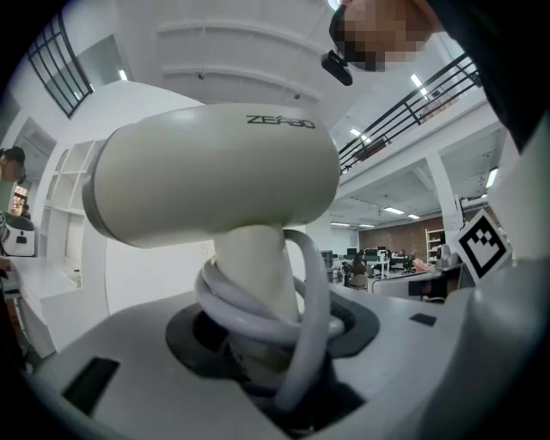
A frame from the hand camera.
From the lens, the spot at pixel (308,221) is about 0.102 m away.
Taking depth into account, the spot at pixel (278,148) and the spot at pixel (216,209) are 0.051 m apart.
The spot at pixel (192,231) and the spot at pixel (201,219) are 0.015 m apart.
